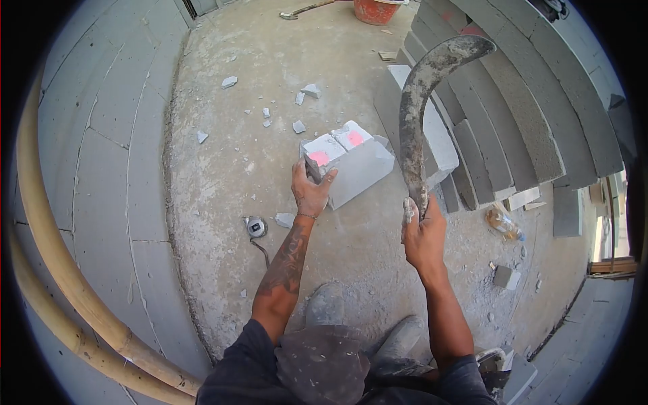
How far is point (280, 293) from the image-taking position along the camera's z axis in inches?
13.78

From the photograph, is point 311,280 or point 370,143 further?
point 311,280

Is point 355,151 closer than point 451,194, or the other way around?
point 355,151

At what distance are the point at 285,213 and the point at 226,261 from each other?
0.243 m

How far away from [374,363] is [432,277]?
379 millimetres

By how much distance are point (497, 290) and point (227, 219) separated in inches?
38.89

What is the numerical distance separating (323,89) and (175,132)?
60.2 cm

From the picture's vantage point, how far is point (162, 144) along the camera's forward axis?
58.0 centimetres

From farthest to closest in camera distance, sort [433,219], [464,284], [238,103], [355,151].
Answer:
[238,103]
[464,284]
[355,151]
[433,219]

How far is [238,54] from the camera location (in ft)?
2.181

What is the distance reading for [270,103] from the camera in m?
0.641

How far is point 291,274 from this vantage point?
1.241 feet

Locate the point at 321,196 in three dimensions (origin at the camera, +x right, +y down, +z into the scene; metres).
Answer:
(-0.011, -0.026, 0.422)

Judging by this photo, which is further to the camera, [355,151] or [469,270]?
[469,270]

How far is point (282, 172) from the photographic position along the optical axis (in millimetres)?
609

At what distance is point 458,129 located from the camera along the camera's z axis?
0.450 metres

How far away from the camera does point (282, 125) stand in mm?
628

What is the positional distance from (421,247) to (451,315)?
0.133 metres

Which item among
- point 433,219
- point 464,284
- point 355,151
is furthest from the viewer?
point 464,284

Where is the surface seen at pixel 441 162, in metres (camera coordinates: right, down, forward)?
(0.260, -0.106, 0.411)

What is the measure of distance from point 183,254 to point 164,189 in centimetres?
24.2

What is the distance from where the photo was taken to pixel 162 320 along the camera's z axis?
397 millimetres

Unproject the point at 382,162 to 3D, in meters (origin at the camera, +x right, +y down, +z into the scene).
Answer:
(0.148, -0.121, 0.521)
